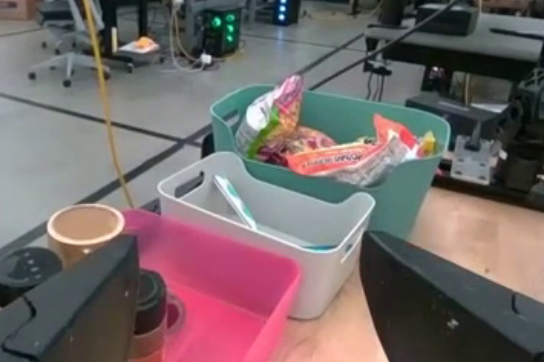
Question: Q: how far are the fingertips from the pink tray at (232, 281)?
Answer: Around 14.2 in to the pink tray at (232, 281).

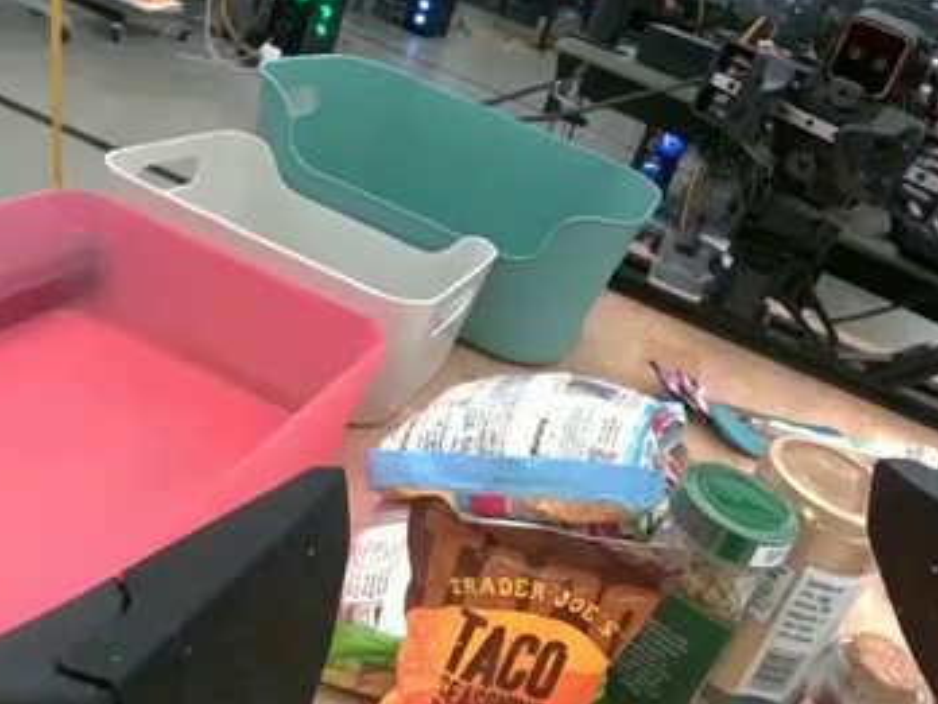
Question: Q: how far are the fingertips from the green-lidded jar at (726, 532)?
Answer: Around 7.6 in to the green-lidded jar at (726, 532).

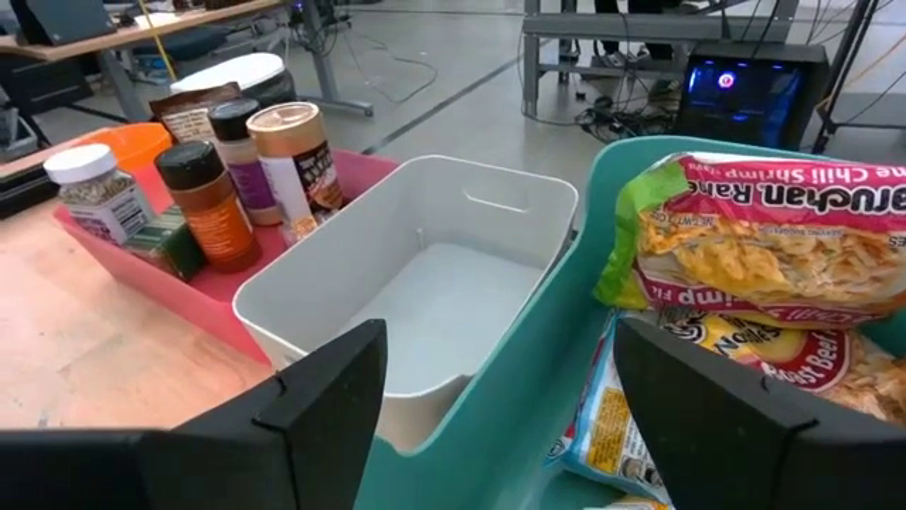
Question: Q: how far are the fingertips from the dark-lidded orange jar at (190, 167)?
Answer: Around 12.6 in to the dark-lidded orange jar at (190, 167).

